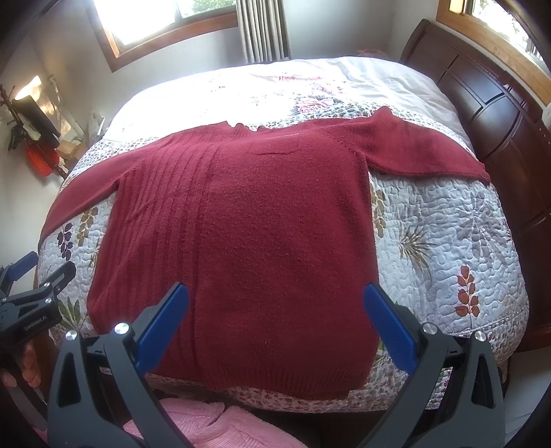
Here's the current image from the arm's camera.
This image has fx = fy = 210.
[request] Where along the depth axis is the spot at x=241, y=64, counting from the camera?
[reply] 57.1 in.
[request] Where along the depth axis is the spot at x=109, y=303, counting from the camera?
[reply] 9.1 in.
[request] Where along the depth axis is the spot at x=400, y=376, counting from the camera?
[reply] 7.7 in.
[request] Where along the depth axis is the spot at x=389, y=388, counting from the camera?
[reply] 7.5 in.
